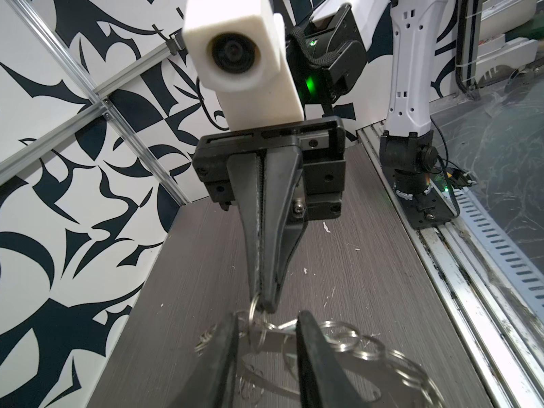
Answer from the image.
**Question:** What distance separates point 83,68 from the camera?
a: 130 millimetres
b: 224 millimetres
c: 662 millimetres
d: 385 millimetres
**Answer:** c

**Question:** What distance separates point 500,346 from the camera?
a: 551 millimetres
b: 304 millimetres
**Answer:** b

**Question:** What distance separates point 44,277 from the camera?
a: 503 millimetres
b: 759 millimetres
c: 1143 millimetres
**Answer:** a

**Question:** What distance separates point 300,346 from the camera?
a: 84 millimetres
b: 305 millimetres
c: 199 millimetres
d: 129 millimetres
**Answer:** a

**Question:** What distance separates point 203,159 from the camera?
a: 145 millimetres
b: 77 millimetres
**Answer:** a

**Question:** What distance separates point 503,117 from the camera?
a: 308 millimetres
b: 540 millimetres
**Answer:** b

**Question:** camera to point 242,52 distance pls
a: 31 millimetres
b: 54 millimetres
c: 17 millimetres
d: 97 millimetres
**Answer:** d

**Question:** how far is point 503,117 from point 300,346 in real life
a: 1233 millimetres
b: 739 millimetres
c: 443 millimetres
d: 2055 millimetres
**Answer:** b

